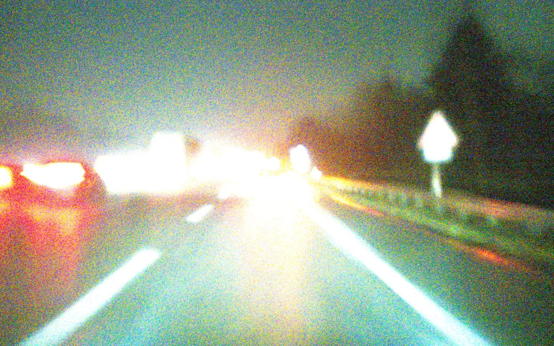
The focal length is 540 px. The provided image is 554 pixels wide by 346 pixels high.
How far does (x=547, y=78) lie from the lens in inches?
746

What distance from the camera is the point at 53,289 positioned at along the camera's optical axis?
21.3 feet

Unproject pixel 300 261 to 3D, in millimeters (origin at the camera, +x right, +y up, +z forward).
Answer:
(380, -1381, 8755)

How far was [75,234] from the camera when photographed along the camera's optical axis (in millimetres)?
11811

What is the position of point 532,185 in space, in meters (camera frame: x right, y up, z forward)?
(8.59, -0.41, 18.23)

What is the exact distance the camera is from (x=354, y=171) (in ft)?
135

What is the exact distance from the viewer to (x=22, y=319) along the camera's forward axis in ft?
17.6

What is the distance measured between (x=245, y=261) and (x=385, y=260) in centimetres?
235

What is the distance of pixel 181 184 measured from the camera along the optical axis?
44.3 metres

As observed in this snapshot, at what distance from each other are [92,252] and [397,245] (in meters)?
5.86

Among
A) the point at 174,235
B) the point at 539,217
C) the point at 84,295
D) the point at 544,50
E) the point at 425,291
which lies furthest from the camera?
the point at 544,50

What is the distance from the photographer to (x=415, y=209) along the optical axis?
58.6 feet

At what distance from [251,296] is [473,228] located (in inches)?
319

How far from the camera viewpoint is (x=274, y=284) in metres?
7.12

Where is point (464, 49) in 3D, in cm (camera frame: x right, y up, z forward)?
(744, 469, 2137)

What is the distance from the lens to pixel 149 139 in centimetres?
4389

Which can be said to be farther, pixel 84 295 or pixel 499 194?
pixel 499 194

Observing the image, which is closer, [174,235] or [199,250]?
[199,250]

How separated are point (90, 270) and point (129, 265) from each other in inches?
24.0

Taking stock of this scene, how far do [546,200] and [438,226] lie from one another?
5.21 m

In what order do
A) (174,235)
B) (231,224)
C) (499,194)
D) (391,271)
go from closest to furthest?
(391,271) < (174,235) < (231,224) < (499,194)

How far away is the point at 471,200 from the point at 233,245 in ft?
33.7

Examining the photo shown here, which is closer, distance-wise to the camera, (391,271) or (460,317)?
(460,317)
